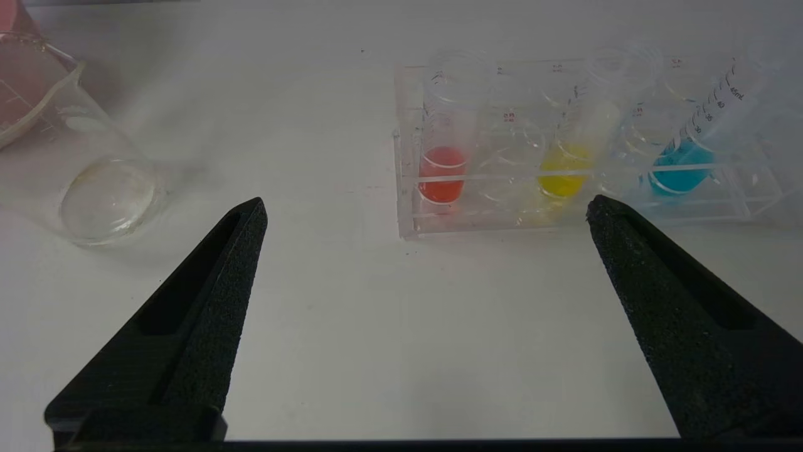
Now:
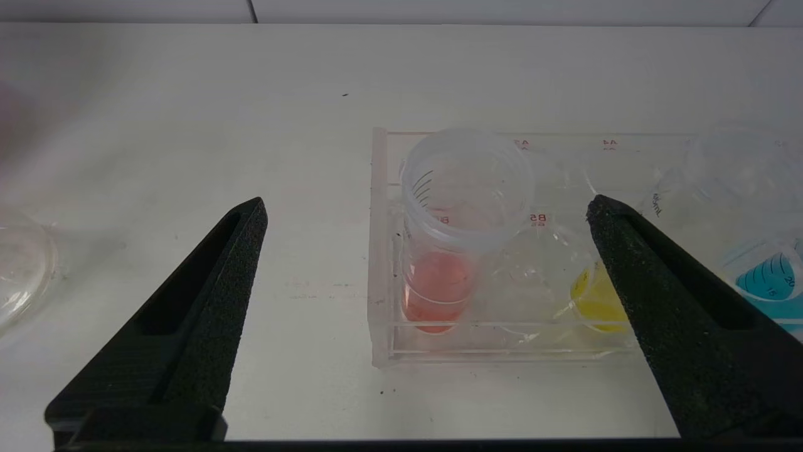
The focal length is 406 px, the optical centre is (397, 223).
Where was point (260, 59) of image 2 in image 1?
[289, 22]
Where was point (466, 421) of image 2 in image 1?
[471, 267]
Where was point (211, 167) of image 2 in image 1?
[263, 108]
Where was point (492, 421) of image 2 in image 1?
[489, 266]
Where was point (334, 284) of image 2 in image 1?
[368, 185]
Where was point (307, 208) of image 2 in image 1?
[342, 133]
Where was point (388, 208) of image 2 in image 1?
[404, 129]
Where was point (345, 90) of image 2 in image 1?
[362, 43]
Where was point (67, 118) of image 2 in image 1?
[144, 78]
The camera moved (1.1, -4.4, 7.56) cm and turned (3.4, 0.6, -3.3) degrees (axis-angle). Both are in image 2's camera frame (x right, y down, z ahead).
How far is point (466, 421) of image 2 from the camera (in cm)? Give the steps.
Match in image 1: (471, 267)
Lens distortion: small
Corrected for the turn = (471, 267) rotated by (-3.4, -0.6, 3.3) degrees = (464, 296)
Shift in y = 296 - 421 = -125 px
Pixels from centre = 296 - 223 = 73 px
Depth = (focal length * move down - pixels from centre * move ahead) / shift = (406 * (-4.4) - 73 * 7.56) / (-125) = (-1786.4 - 551.88) / (-125) = -2338.28 / (-125) = 18.7 cm
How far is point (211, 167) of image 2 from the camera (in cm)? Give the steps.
Match in image 1: (263, 108)
Lens distortion: small
Corrected for the turn = (263, 108) rotated by (-3.4, -0.6, 3.3) degrees = (266, 126)
Shift in x = 266 - 211 = 55 px
Pixels from centre = 266 - 397 = -131 px
Depth = (focal length * move right - pixels from centre * move ahead) / shift = (406 * 1.1 - (-131) * 7.56) / 55 = (446.6 - (-990.36)) / 55 = 1436.96 / 55 = 26.1 cm
